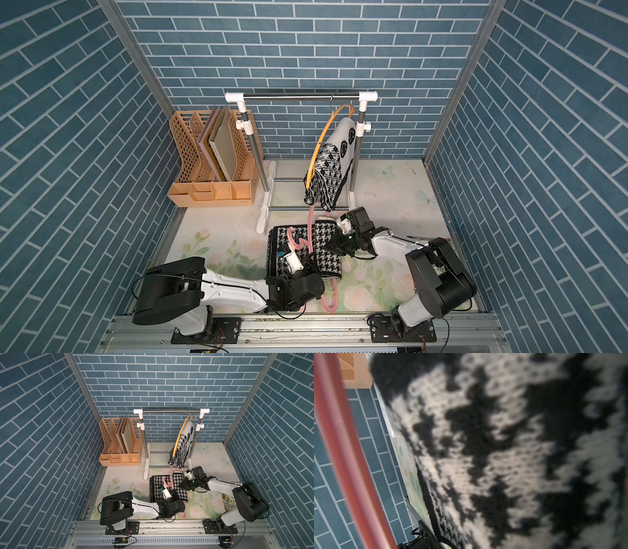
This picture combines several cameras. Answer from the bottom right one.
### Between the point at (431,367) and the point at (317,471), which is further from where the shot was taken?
the point at (317,471)

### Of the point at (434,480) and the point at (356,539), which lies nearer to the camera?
the point at (434,480)

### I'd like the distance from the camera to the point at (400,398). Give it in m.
approximately 0.071 metres

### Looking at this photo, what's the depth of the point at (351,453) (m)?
approximately 0.086 metres

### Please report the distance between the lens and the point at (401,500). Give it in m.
approximately 0.689 metres

